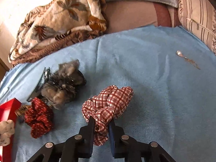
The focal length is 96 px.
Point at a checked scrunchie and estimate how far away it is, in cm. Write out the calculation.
Location: (108, 101)
Edge pixels: (86, 100), (116, 118)
Span in pixels = sqrt((116 - 86)^2 + (118 - 100)^2) = 35 px
Actual span: about 4.9 cm
Distance from the camera = focal length * actual span / span in pixels = 96 * 4.9 / 35 = 13.4 cm
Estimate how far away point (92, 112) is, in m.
0.12
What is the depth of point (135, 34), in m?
0.29
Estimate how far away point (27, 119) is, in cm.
16.1
